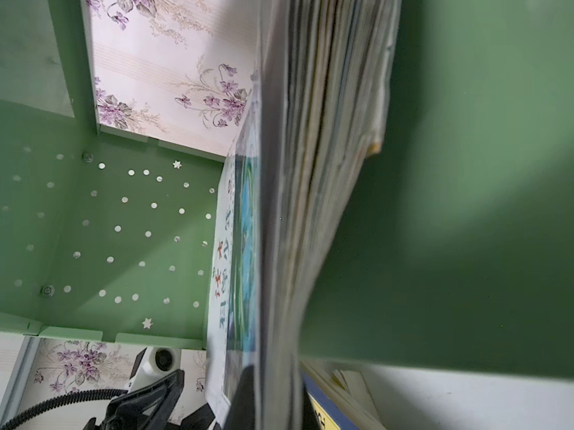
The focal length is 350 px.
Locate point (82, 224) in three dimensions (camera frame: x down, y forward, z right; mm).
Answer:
(8, 334, -204)

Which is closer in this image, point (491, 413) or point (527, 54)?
point (527, 54)

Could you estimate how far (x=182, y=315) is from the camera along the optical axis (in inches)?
13.83

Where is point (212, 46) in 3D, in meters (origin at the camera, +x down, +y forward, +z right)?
(-0.213, 0.447, -0.101)

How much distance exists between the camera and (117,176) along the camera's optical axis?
36.1 centimetres

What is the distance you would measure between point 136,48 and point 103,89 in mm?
101

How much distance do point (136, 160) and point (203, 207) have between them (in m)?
0.090

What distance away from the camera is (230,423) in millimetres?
74

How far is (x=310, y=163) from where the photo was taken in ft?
0.287

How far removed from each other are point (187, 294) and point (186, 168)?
0.438ft

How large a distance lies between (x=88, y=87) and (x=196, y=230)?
0.561 feet

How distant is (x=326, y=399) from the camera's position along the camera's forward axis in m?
0.285

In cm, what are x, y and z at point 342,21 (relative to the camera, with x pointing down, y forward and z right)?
(-4.9, 9.0, 1.5)

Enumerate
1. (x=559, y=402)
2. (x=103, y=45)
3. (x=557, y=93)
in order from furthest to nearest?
(x=103, y=45) > (x=559, y=402) > (x=557, y=93)

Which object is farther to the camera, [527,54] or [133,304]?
[133,304]

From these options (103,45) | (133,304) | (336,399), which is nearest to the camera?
(336,399)

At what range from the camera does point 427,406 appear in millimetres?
247

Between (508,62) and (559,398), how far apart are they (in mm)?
178

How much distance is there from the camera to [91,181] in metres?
0.349

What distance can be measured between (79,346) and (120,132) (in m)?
0.617

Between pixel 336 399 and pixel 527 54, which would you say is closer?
pixel 527 54

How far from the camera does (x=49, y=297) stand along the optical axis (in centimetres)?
30.6

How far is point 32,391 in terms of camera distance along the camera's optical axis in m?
0.709
